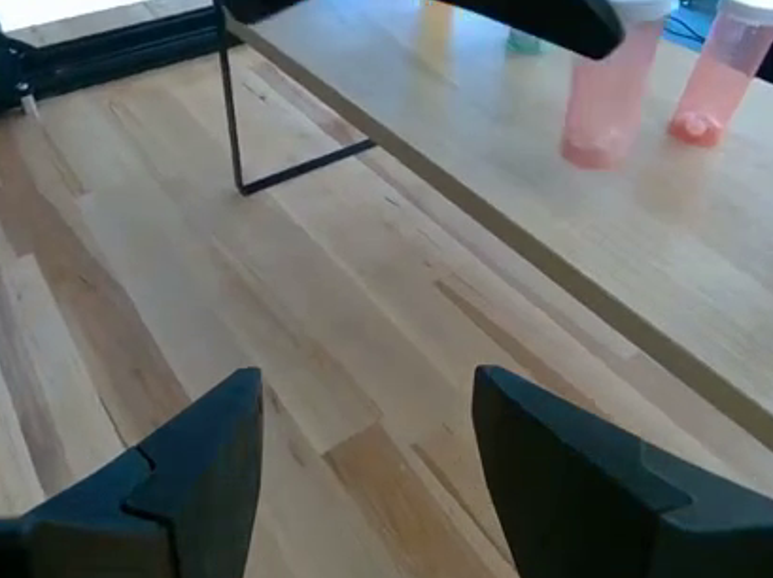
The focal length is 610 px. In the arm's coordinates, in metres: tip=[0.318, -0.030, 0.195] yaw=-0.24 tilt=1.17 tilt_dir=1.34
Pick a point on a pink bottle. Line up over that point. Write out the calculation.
Pink bottle: pixel (755, 12)
Where the gripper would land: below the image
Offset right in the image ≈ 0.157 m
Offset up in the image ≈ 0.178 m
Image right, in the arm's axes = (cos(yaw), sin(yaw)) = (cos(-0.24), sin(-0.24)) = (0.971, -0.238)
Image up, in the arm's axes = (-sin(yaw), cos(yaw)) = (0.238, 0.971)
Move = offset right × image right + offset up × image up = 0.157 × (0.971, -0.238) + 0.178 × (0.238, 0.971) = (0.195, 0.135) m
Goal = tip + move = (0.318, -0.030) + (0.195, 0.135) = (0.513, 0.105) m
Length of the move = √(0.195² + 0.135²) = 0.237 m
Lined up to begin with (within 0.02 m)? 0.237 ≥ 0.02, so no
